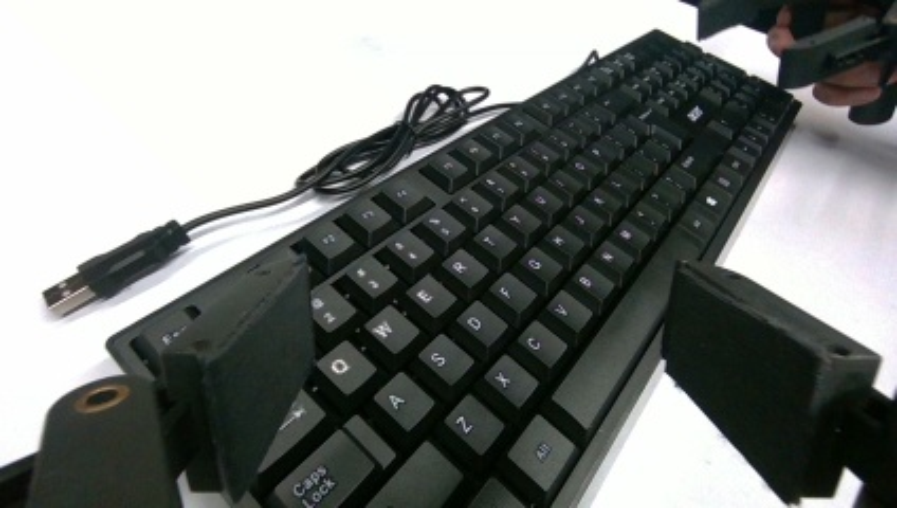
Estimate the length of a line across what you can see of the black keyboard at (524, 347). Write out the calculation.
Actual span ≈ 13.9 cm
Edges: (417, 162), (595, 470)
Apparent span = √((595 − 417)² + (470 − 162)²) = 356 px
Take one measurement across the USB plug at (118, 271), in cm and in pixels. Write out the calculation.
Actual span ≈ 1.3 cm
Edges: (109, 253), (125, 285)
Apparent span = √((125 − 109)² + (285 − 253)²) = 36 px
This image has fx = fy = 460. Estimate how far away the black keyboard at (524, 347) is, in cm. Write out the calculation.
Distance = focal length × actual span / apparent span = 460 × 13.9 / 356 = 18.0 cm
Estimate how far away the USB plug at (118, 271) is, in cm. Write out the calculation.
Distance = focal length × actual span / apparent span = 460 × 1.3 / 36 = 16.6 cm
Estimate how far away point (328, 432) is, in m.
0.128
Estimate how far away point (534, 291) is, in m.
0.174
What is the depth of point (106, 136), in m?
0.212
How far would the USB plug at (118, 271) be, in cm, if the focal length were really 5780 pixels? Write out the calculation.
Distance = focal length × actual span / apparent span = 5780 × 1.3 / 36 = 208.7 cm
